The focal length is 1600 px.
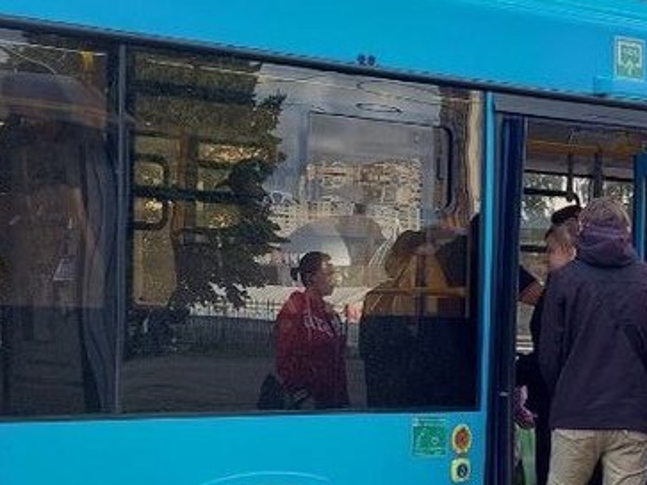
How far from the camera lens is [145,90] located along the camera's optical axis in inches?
229

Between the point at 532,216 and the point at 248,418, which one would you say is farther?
the point at 532,216

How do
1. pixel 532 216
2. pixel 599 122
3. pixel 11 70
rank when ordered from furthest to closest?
pixel 532 216 → pixel 599 122 → pixel 11 70

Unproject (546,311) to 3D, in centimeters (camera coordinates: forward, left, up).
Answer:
(676, -94, -29)

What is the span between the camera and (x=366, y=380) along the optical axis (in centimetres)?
626

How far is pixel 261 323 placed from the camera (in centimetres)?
597

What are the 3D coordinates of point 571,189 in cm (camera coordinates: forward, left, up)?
(864, -134, 29)

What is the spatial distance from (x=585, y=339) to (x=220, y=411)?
5.39 feet

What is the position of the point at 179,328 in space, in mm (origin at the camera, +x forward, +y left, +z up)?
(5796, 512, -310)

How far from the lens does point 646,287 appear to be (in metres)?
6.58

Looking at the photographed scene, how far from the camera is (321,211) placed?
6172 mm

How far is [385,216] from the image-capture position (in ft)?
20.9

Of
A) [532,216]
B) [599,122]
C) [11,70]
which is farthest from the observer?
[532,216]

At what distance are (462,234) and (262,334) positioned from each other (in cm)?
105

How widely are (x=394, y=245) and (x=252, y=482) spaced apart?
1.14m

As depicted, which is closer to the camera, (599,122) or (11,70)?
(11,70)

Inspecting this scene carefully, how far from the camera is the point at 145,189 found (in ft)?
18.9

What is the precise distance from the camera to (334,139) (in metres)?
6.25

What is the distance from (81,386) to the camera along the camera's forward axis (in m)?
5.61

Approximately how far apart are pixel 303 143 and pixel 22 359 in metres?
1.37

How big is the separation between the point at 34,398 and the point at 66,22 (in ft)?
4.22

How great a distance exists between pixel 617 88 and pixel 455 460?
1.85 metres
